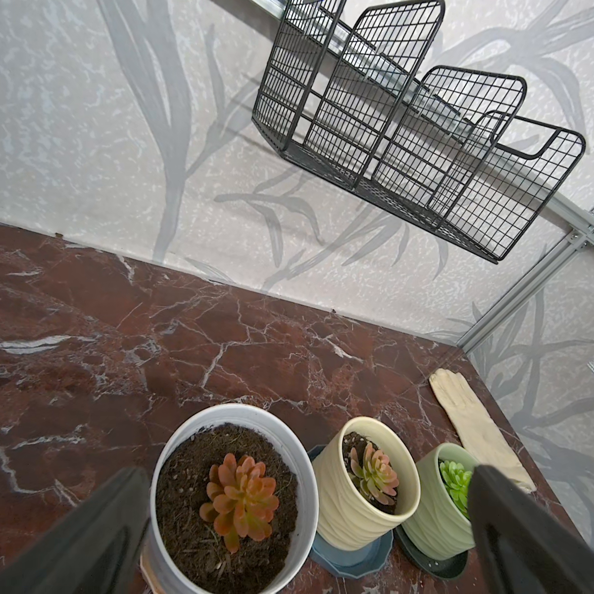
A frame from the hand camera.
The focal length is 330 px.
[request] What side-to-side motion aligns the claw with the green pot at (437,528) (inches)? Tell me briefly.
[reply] 6.1 in right, roughly.
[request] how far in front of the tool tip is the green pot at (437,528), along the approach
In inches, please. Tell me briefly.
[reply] Roughly 6.6 in ahead of the tips.
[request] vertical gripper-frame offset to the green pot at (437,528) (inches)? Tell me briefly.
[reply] Offset is 12.3 in down.
